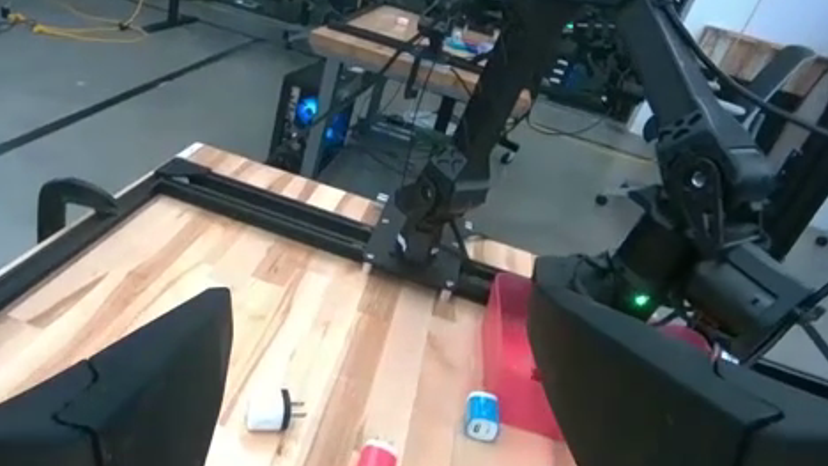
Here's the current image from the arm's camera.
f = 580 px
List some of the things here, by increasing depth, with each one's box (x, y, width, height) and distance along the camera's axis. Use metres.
- white power adapter: [246, 388, 60, 44]; 0.510 m
- red plastic bin: [481, 273, 82, 168]; 0.555 m
- black computer tower: [267, 60, 87, 112]; 2.703 m

